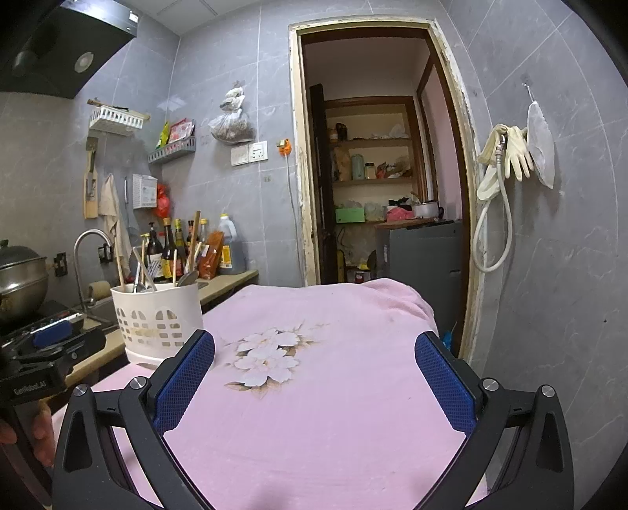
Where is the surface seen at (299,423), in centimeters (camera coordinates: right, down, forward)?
(-1.3, 16.5, 20.8)

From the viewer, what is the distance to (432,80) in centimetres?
123.4

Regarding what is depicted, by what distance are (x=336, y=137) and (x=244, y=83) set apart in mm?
1312

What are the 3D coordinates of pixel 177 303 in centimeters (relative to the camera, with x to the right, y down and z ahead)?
(-18.1, 5.6, 28.7)

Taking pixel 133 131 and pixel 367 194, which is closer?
pixel 133 131

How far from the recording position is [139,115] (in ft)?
2.323

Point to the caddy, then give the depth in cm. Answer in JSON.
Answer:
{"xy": [157, 322], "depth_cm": 28.3}

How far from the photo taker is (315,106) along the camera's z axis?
1.625m

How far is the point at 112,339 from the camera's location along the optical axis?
36.7 centimetres

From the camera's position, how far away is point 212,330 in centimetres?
44.2

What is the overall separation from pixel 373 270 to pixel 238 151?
1.367m

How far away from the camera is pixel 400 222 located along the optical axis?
1307 mm

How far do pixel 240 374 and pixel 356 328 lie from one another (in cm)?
21.8

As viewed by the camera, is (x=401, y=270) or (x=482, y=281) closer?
(x=482, y=281)

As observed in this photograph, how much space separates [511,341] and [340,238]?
1764mm

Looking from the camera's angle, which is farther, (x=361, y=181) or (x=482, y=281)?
(x=361, y=181)

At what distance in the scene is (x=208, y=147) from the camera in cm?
97.4

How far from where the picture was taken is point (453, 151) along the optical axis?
1.245m
